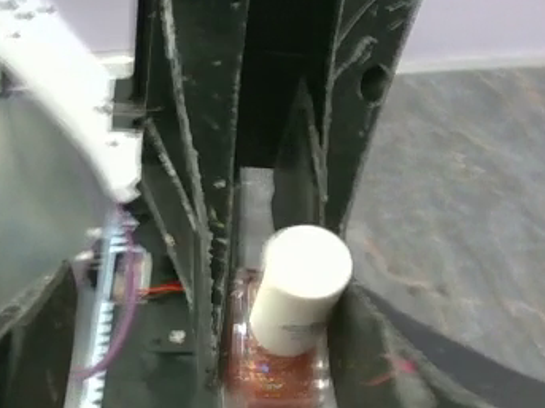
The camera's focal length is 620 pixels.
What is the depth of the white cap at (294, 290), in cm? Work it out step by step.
Physical size: about 1.4 cm
Endpoints: (261, 283), (337, 299)
Apparent size = sqrt((337 - 261)^2 + (299 - 283)^2) = 78 px
Distance from the camera = focal length * physical size / apparent size = 620 * 1.4 / 78 = 11.1 cm
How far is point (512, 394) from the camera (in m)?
0.076
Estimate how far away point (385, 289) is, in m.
0.578
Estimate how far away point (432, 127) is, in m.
0.682
